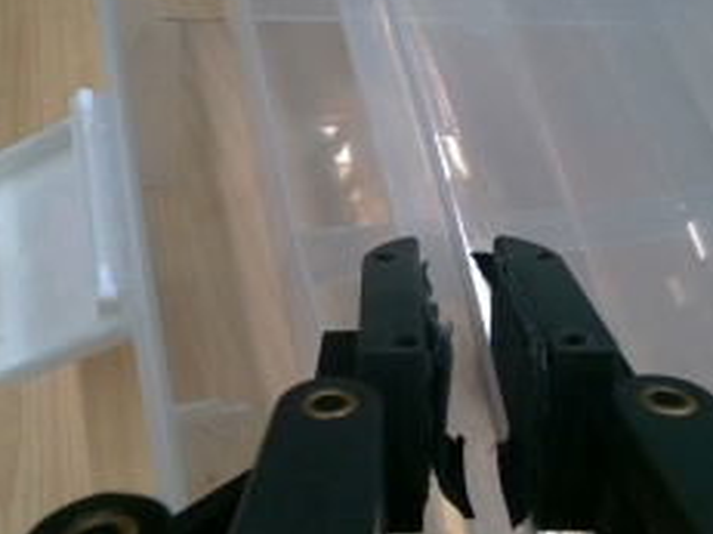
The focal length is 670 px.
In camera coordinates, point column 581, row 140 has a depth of 22.8cm.
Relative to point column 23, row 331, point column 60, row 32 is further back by 12.5cm.
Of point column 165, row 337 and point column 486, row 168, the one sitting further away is point column 165, row 337.
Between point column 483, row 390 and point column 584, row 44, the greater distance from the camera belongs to point column 584, row 44.
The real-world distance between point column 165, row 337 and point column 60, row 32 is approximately 15.5cm.
